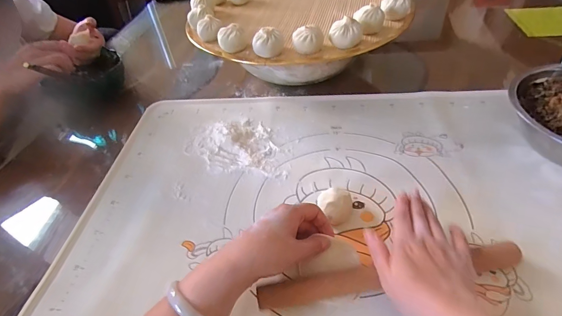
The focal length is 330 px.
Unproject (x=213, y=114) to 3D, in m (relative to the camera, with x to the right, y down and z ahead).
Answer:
(-0.121, -0.079, 0.589)

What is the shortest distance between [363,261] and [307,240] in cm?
6.8

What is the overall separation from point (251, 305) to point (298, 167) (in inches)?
7.94

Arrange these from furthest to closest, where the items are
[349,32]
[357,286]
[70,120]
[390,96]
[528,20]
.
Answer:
[528,20] > [70,120] > [390,96] > [349,32] > [357,286]

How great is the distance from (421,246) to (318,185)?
16.6 cm

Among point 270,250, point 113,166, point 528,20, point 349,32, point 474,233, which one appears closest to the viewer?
point 270,250

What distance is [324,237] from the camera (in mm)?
356

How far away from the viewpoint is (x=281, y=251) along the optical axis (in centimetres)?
31.4

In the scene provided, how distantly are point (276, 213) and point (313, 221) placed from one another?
0.051 meters

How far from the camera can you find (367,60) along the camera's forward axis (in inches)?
32.50

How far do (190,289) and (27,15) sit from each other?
759 mm

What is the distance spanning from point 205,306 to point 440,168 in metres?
0.351

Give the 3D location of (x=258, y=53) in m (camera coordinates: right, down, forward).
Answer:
(-0.032, -0.151, 0.473)

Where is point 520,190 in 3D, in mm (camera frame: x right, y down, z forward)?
(302, 40, 416)

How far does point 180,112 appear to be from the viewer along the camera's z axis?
1.989 ft

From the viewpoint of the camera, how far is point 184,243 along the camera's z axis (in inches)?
15.96

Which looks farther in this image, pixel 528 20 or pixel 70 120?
pixel 528 20

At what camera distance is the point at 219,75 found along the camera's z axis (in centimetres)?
69.0

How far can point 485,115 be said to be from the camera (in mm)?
522

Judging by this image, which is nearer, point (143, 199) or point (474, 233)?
point (474, 233)

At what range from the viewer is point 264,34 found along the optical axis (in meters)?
0.460

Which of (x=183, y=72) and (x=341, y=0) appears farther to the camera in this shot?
(x=183, y=72)

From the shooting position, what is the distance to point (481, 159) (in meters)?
0.459
